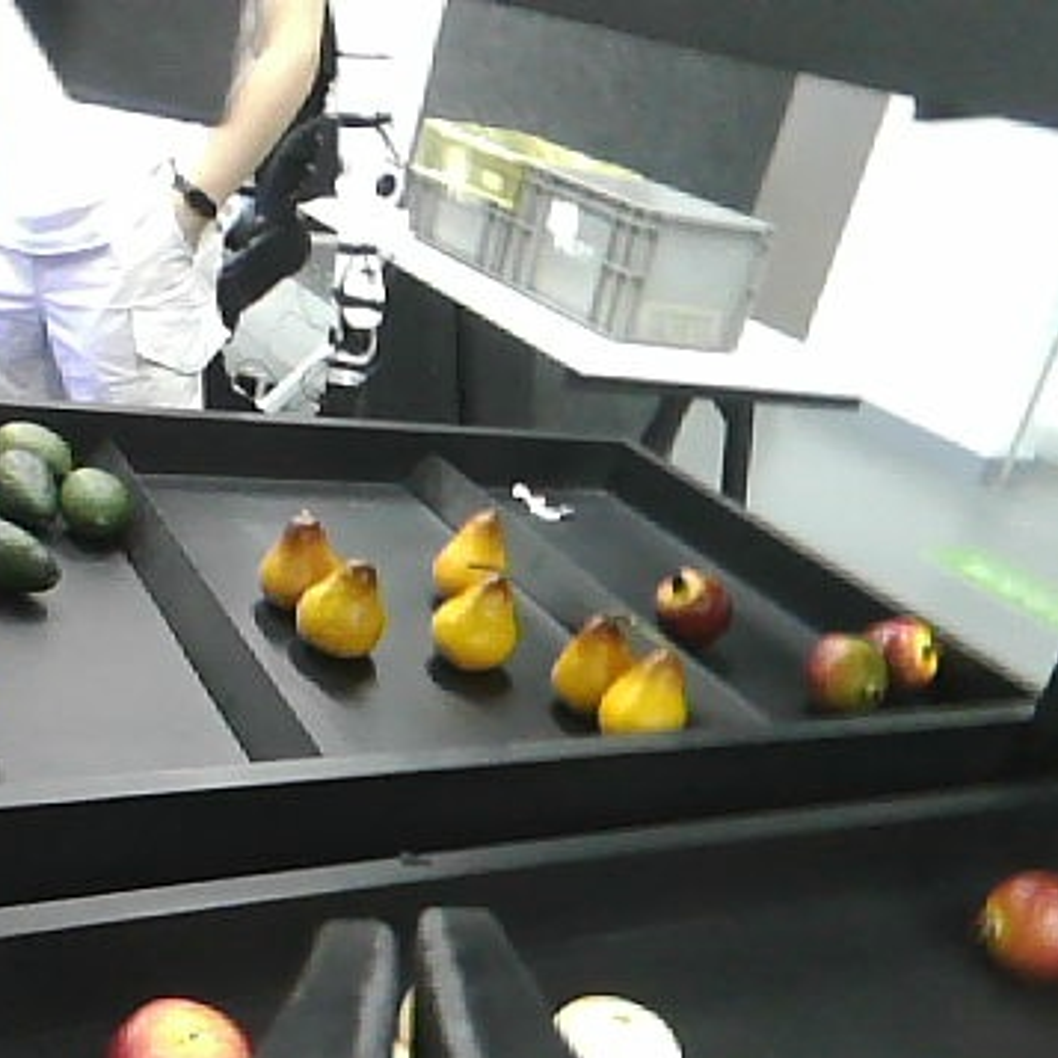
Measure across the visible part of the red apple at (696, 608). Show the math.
Real size ~ 7.5 cm
Opposite edges: (666, 579), (721, 633)
Size in pixels = sqrt((721 - 666)**2 + (633 - 579)**2) = 77 px
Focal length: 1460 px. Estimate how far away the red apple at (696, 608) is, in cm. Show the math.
Depth = focal length * real size / size in pixels = 1460 * 7.5 / 77 = 142.2 cm
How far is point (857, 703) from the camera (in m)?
1.359
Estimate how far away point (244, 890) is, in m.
0.831
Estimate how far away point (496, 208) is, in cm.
270.8
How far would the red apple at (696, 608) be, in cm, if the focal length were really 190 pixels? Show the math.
Depth = focal length * real size / size in pixels = 190 * 7.5 / 77 = 18.5 cm
